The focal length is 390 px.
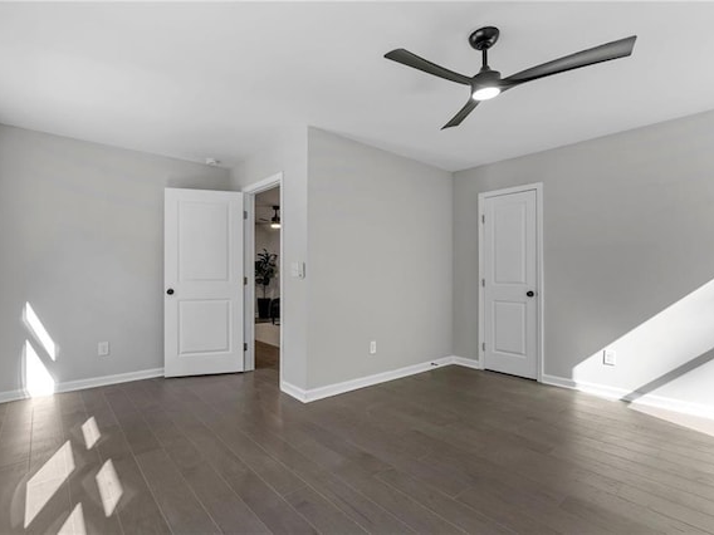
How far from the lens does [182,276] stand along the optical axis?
4.29 meters

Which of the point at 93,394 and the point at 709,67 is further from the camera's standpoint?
the point at 93,394

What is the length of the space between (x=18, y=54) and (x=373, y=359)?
3612 mm

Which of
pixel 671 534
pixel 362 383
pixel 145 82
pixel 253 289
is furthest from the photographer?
pixel 253 289

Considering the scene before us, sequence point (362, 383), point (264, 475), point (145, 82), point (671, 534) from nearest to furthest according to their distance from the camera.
1. point (671, 534)
2. point (264, 475)
3. point (145, 82)
4. point (362, 383)

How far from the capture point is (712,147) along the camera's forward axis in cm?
319

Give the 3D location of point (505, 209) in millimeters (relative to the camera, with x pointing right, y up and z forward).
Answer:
(1729, 679, 4505)

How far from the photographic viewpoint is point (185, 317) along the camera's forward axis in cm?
429

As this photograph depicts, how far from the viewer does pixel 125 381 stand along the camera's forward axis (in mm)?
4063

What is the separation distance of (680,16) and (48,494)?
4.15 meters

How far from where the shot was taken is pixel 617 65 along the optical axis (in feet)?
8.21

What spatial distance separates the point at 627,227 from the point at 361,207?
2.51 m

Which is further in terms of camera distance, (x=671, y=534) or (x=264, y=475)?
(x=264, y=475)

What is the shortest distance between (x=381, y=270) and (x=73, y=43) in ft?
9.88

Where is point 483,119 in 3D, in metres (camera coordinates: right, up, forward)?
(1.10, 1.28, 3.37)

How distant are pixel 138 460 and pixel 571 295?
396 cm

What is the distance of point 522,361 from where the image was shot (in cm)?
433

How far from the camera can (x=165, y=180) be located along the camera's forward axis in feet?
14.4

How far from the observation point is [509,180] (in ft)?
14.7

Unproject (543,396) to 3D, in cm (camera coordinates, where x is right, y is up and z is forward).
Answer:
(178, -123, 370)

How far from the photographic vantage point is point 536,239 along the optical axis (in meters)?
4.26

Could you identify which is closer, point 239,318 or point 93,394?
point 93,394

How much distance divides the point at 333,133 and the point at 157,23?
6.05ft
